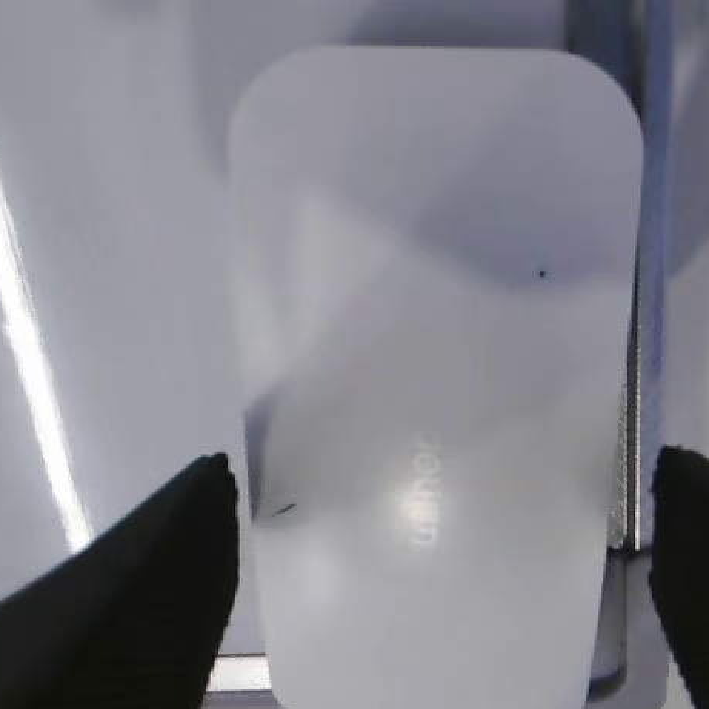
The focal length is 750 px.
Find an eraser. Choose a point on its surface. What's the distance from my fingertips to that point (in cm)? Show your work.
Where the fingertips would meet: at (440, 499), depth ≈ 12.1 cm
Eraser: at (437, 352), depth ≈ 11.7 cm
Forward = object depth − fingertip depth = 11.7 − 12.1 = -0.4 cm
Right of the fingertips ≈ 0.0 cm
Down from the fingertips ≈ -2.4 cm
Distance = √(forward² + right² + down²) = √((-0.4)² + 0.0² + (-2.4)²) = 2.4 cm
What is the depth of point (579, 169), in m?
0.110
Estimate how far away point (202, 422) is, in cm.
16.6
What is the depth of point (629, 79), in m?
0.137
